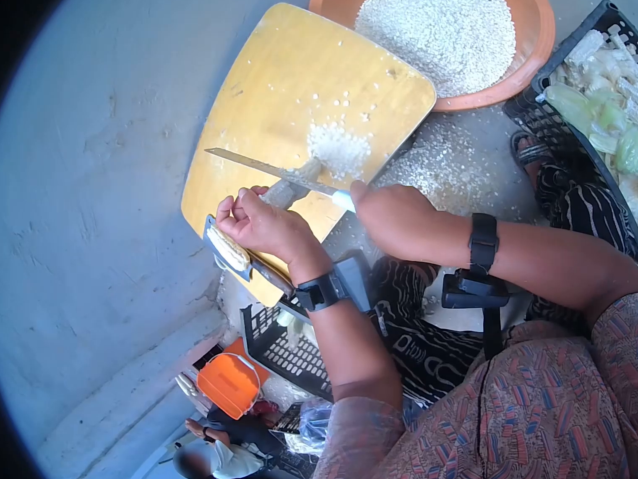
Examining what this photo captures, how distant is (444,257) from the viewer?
21.6 cm

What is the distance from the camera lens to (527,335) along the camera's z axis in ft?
0.81

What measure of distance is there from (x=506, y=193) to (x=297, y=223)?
0.56m

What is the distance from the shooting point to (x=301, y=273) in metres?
0.29

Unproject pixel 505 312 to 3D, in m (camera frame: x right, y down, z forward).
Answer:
(0.570, 0.229, 0.623)

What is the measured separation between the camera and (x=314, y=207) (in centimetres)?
46.4

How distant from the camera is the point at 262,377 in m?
1.14

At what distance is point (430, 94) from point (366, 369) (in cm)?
37.8

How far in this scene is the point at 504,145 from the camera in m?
0.48

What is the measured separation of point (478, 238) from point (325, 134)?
297 mm

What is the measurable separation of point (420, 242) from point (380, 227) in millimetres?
45

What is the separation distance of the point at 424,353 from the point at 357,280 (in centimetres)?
18.3

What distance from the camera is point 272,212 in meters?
0.28

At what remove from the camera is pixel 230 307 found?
4.063 feet

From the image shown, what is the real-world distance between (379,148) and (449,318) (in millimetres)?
602

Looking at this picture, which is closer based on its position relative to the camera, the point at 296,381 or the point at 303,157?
the point at 303,157

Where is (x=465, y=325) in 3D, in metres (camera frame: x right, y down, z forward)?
(0.455, 0.277, 0.689)

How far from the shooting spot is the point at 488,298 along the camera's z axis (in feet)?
0.67

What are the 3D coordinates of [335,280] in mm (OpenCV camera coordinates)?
(19, 47, 294)
